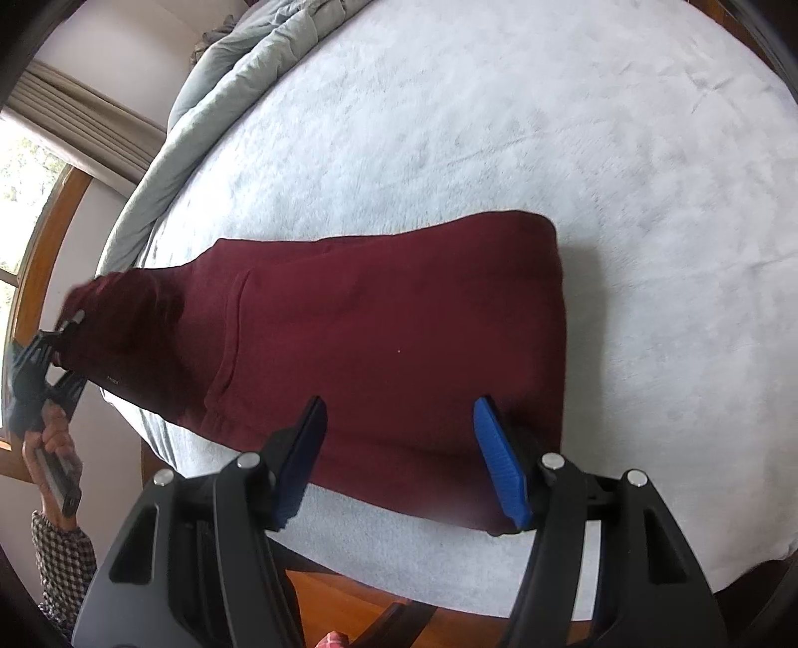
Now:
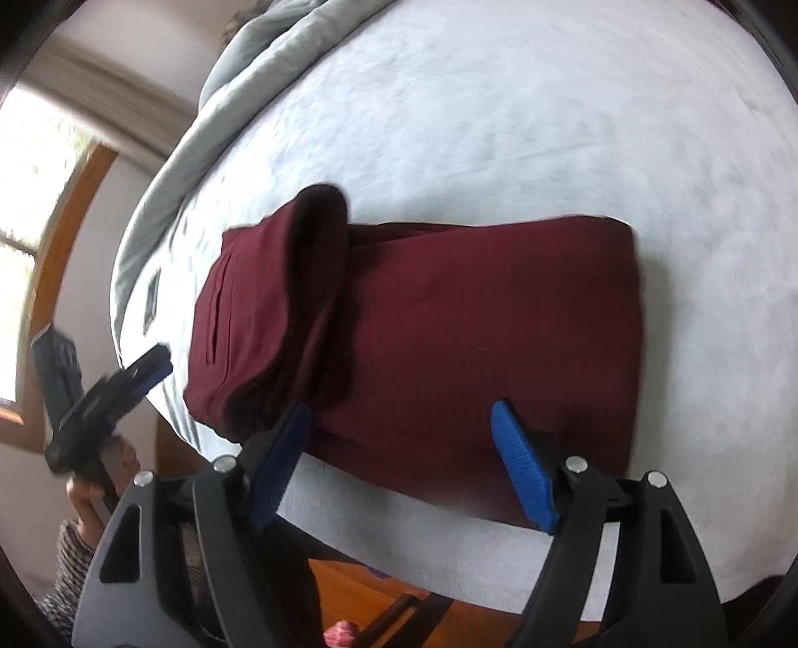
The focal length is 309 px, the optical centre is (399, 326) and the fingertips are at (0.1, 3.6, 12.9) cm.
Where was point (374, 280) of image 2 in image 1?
[303, 293]
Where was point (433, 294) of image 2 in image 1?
[353, 303]
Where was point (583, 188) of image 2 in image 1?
[508, 185]
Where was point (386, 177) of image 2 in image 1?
[328, 194]
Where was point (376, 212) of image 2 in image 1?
[317, 229]
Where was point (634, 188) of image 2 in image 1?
[561, 178]
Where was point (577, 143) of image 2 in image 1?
[506, 142]
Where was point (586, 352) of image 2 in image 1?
[499, 347]
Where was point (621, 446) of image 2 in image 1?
[551, 442]
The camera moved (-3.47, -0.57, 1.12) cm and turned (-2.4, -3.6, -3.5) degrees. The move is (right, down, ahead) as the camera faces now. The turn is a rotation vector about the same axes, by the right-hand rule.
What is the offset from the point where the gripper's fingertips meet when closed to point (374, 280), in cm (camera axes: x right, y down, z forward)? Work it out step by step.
Match in image 1: (303, 293)
Lens distortion: small
With the camera's turn undone = (303, 293) rotated by (2.4, 3.6, 3.5) degrees = (326, 275)
Shift in x = 326 − 374 = -48 px
Pixels from centre = 326 − 399 = -73 px
Depth = (focal length × move right − pixels from centre × move ahead) / shift = (309 × (-3.47) − (-73) × 1.12) / (-48) = (-1072.23 − (-81.76)) / (-48) = -990.47 / (-48) = 20.6 cm
Right of the camera = (x − centre x) × depth / focal length = (374 − 399) × 20.6 / 309 = -1.7 cm
Down from the camera = (y − centre y) × depth / focal length = (280 − 326) × 20.6 / 309 = -3.1 cm
Offset = (right, down, depth) − fingertips = (-1.7, -3.1, 20.6) − (0.1, 3.6, 12.9) = (-1.8, -6.7, 7.7) cm
Is that point where the fingertips would close? no
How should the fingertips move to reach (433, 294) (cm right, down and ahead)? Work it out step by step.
Match in image 1: (353, 303)
Lens distortion: small
With the camera's turn undone = (353, 303) rotated by (2.4, 3.6, 3.5) degrees = (374, 288)
Shift in x = 374 − 433 = -59 px
Pixels from centre = 374 − 399 = -25 px
Depth = (focal length × move right − pixels from centre × move ahead) / shift = (309 × (-3.47) − (-25) × 1.12) / (-59) = (-1072.23 − (-28)) / (-59) = -1044.23 / (-59) = 17.7 cm
Right of the camera = (x − centre x) × depth / focal length = (433 − 399) × 17.7 / 309 = 1.9 cm
Down from the camera = (y − centre y) × depth / focal length = (294 − 326) × 17.7 / 309 = -1.8 cm
Offset = (right, down, depth) − fingertips = (1.9, -1.8, 17.7) − (0.1, 3.6, 12.9) = (1.8, -5.4, 4.8) cm
Is that point where the fingertips would close? no
